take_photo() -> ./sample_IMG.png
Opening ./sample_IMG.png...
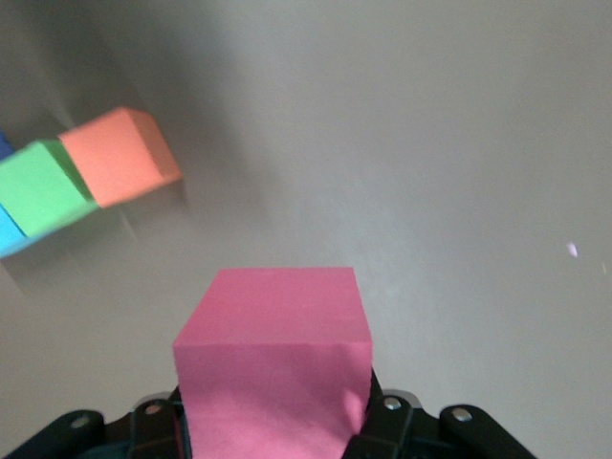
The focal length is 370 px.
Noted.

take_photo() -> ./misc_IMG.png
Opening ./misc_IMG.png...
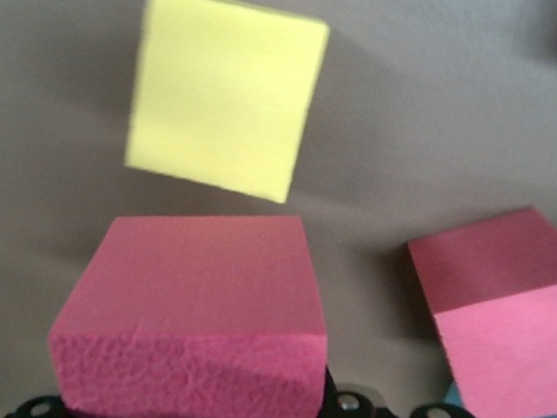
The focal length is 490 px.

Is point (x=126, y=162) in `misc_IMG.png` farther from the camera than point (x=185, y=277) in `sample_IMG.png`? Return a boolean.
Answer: false
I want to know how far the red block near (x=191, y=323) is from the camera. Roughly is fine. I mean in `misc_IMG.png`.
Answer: 10 centimetres
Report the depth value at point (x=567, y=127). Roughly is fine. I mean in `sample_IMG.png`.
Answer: 37 centimetres
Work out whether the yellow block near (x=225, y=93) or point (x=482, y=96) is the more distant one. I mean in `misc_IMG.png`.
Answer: point (x=482, y=96)
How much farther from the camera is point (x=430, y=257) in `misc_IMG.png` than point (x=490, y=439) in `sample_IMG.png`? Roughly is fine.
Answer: 13 centimetres
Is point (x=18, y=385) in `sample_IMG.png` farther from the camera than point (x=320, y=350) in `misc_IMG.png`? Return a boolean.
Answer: true
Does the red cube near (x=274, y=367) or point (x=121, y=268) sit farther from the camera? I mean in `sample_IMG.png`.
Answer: point (x=121, y=268)
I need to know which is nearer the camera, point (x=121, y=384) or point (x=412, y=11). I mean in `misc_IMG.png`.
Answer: point (x=121, y=384)
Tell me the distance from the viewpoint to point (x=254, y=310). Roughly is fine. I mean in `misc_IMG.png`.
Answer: 11 centimetres
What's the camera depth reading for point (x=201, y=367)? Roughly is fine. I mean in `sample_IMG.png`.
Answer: 11 centimetres
